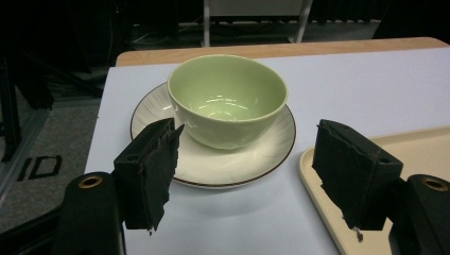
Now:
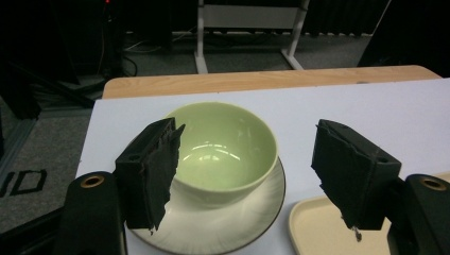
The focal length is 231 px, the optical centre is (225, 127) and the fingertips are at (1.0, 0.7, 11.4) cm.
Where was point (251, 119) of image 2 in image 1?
[259, 68]
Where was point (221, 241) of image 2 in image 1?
[233, 177]
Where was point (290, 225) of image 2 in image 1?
[300, 167]
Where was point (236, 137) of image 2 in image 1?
[244, 89]
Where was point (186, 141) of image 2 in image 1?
[199, 94]
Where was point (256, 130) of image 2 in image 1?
[264, 78]
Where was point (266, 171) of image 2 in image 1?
[275, 109]
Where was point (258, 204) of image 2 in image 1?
[268, 150]
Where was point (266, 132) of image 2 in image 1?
[275, 78]
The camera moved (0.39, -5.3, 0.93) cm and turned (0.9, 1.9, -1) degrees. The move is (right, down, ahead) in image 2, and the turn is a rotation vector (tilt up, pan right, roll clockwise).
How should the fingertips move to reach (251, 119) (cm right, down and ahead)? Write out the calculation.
Match in image 1: (259, 68)
Lens distortion: small
Corrected for the turn = (259, 68) rotated by (-0.9, -1.9, 1) degrees = (252, 73)
Parallax in y = 73 − 119 = -46 px
Pixels from centre = 73 − 127 = -54 px
Depth = (focal length × move down − pixels from centre × move ahead) / parallax = (231 × (-5.3) − (-54) × 0.93) / (-46) = (-1224.3 − (-50.22)) / (-46) = -1174.08 / (-46) = 25.5 cm
Right of the camera = (x − centre x) × depth / focal length = (251 − 225) × 25.5 / 231 = 2.9 cm
Down from the camera = (y − centre y) × depth / focal length = (119 − 127) × 25.5 / 231 = -0.9 cm
Offset = (right, down, depth) − fingertips = (2.9, -0.9, 25.5) − (1.0, 0.7, 11.4) = (1.9, -1.6, 14.1) cm
Between the fingers? no
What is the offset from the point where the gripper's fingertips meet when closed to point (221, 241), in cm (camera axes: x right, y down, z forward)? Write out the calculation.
Match in image 1: (233, 177)
Lens distortion: small
Corrected for the turn = (233, 177) rotated by (-0.9, -1.9, 1) degrees = (224, 181)
Parallax in y = 181 − 241 = -60 px
Pixels from centre = 181 − 127 = 54 px
Depth = (focal length × move down − pixels from centre × move ahead) / parallax = (231 × (-5.3) − 54 × 0.93) / (-60) = (-1224.3 − 50.22) / (-60) = -1274.52 / (-60) = 21.2 cm
Right of the camera = (x − centre x) × depth / focal length = (221 − 225) × 21.2 / 231 = -0.4 cm
Down from the camera = (y − centre y) × depth / focal length = (241 − 127) × 21.2 / 231 = 10.5 cm
Offset = (right, down, depth) − fingertips = (-0.4, 10.5, 21.2) − (1.0, 0.7, 11.4) = (-1.4, 9.8, 9.8) cm
Between the fingers? no
